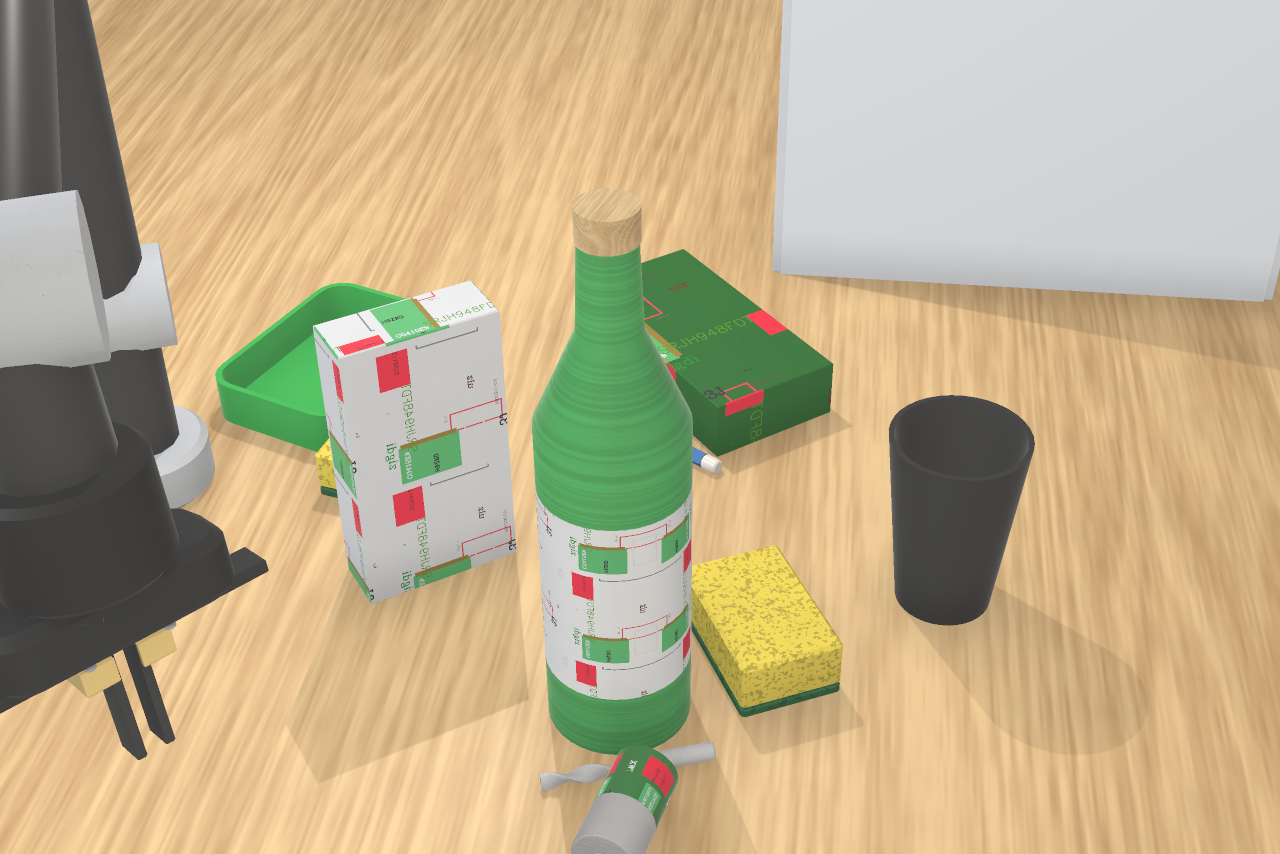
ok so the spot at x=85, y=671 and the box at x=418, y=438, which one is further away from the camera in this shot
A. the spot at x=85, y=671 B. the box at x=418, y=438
B. the box at x=418, y=438

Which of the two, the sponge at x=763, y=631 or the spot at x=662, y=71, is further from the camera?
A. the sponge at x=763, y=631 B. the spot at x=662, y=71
B. the spot at x=662, y=71

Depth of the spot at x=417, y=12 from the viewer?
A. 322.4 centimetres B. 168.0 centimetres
B. 168.0 centimetres

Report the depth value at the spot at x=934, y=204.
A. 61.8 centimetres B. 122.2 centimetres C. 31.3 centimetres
B. 122.2 centimetres

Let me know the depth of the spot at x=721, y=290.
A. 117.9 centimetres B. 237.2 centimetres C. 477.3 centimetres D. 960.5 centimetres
A. 117.9 centimetres

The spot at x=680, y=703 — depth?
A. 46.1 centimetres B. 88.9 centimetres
B. 88.9 centimetres

